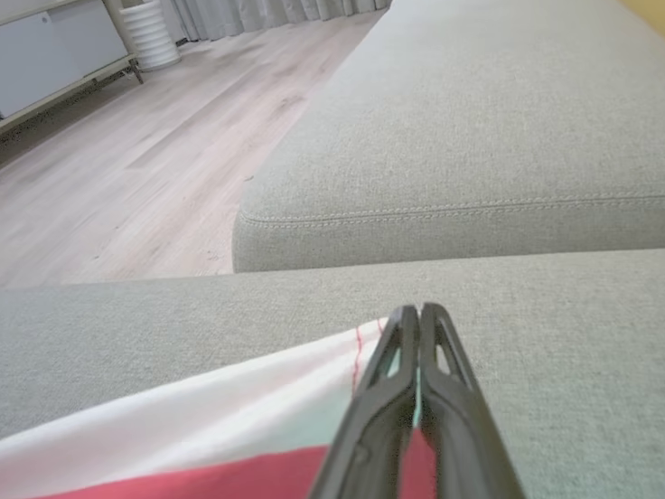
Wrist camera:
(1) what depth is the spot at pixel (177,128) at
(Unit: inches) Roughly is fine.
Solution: 79 in
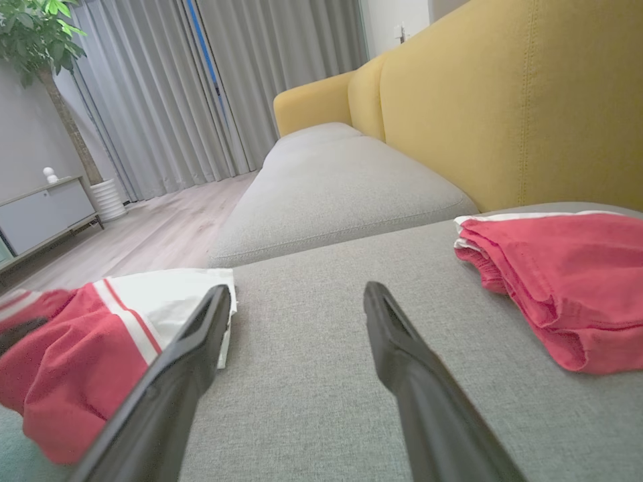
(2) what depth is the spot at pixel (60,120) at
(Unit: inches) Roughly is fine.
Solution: 117 in
